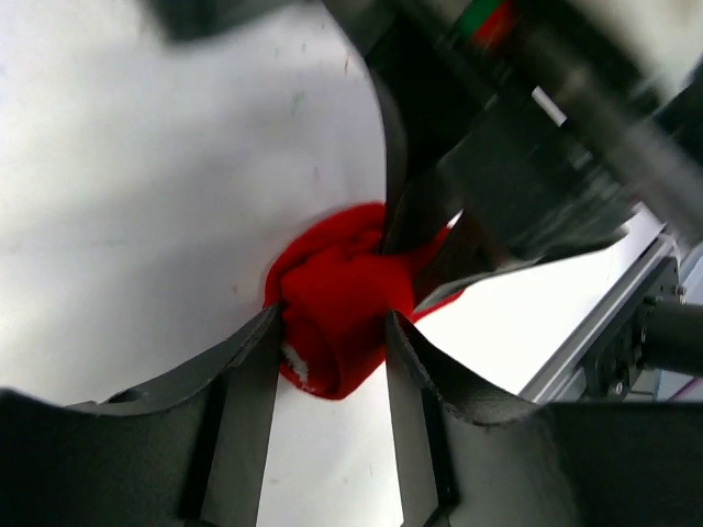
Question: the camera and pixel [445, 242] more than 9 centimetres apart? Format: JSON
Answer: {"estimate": true}

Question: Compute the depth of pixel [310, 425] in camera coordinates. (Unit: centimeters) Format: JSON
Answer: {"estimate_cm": 18.4}

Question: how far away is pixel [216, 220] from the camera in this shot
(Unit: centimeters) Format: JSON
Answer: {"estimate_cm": 15.4}

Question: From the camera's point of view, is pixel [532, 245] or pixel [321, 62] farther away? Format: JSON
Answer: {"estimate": "pixel [321, 62]"}

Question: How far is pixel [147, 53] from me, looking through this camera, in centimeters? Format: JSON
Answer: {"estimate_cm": 13.6}

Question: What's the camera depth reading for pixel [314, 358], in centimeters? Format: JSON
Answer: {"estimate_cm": 14.3}

